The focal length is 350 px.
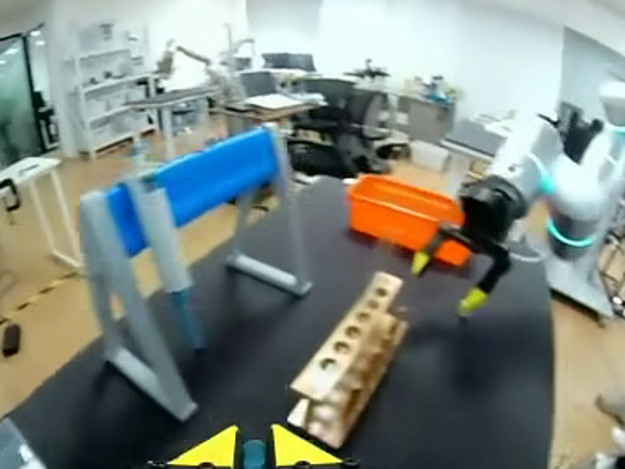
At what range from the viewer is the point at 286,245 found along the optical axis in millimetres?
696

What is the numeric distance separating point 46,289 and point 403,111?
4.194 m

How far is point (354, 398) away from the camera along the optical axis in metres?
0.366

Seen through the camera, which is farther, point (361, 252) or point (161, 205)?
point (361, 252)

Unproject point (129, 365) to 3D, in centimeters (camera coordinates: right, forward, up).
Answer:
(-24.6, 39.4, -17.3)

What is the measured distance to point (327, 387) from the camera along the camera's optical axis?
326 mm

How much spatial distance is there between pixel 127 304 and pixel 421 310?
0.463m

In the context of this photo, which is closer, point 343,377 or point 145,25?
point 343,377

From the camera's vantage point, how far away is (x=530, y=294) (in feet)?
2.116

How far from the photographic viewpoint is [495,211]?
1.429 feet

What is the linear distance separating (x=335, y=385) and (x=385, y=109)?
4258 millimetres

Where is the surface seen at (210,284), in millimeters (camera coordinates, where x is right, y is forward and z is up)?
(-177, 578, -86)

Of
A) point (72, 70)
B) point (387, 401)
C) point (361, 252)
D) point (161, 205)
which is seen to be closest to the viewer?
point (161, 205)

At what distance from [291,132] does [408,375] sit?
281.3 centimetres

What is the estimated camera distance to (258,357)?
0.449 m

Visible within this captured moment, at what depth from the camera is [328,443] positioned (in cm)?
33.4

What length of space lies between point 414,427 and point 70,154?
514.1 cm

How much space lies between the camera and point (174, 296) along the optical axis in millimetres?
312

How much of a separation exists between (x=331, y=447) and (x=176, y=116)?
5150mm

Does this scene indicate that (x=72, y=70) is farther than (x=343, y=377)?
Yes

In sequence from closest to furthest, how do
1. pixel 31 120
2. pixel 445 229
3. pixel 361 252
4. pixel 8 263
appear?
pixel 445 229
pixel 361 252
pixel 8 263
pixel 31 120

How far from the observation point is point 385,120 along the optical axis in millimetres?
4072

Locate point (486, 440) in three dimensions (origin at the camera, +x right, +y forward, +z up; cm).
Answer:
(24.6, 35.7, -25.3)
